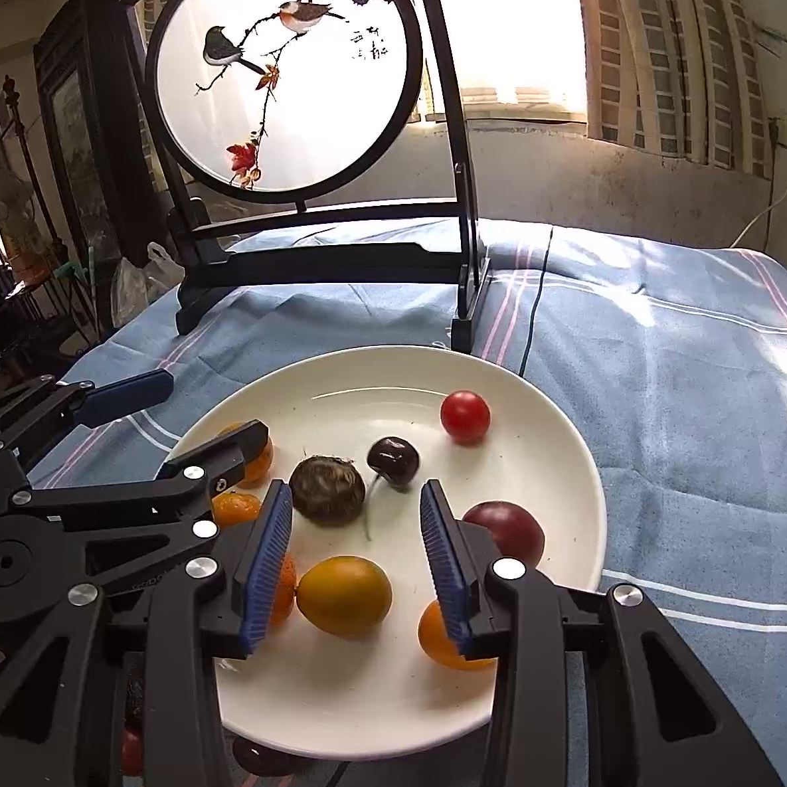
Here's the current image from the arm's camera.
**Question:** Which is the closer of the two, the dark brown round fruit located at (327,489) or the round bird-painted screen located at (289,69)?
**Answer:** the dark brown round fruit

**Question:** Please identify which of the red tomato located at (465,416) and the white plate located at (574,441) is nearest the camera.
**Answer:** the white plate

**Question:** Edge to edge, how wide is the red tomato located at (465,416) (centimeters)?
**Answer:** 3.1 centimeters

